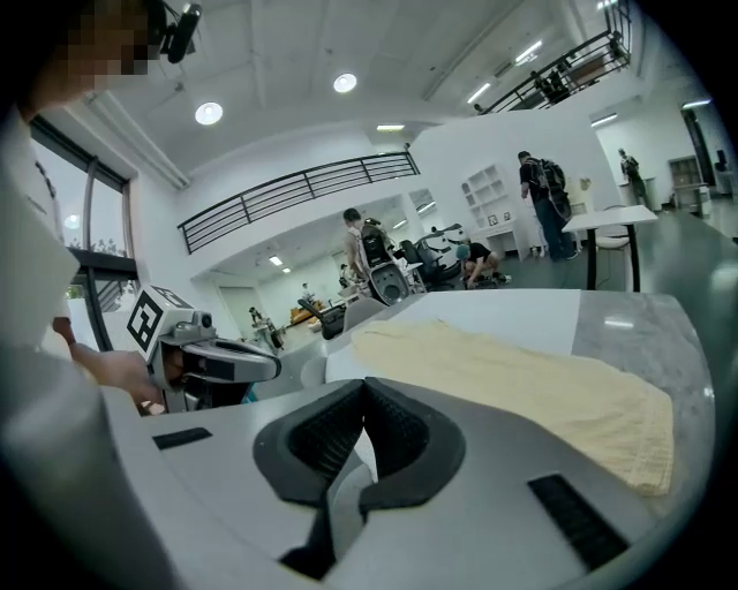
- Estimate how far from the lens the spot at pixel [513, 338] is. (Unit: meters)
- I'd estimate 0.344 m.
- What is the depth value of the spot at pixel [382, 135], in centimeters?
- The spot at pixel [382, 135] sits about 529.8 cm away.
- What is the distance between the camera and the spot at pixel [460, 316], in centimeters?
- Roughly 57.3 cm from the viewpoint.
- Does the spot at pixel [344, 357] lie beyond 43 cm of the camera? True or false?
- true
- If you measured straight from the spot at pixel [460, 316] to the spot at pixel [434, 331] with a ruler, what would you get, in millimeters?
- It comes to 121 mm.
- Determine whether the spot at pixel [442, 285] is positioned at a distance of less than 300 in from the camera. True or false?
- true
